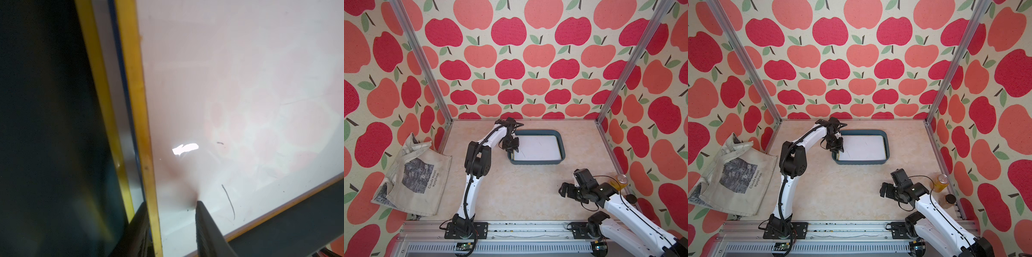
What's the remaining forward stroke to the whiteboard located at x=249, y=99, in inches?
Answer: 0.4 inches
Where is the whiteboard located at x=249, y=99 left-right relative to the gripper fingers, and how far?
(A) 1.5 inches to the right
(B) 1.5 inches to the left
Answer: A
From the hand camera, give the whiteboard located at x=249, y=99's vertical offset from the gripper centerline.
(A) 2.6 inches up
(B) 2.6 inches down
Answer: A
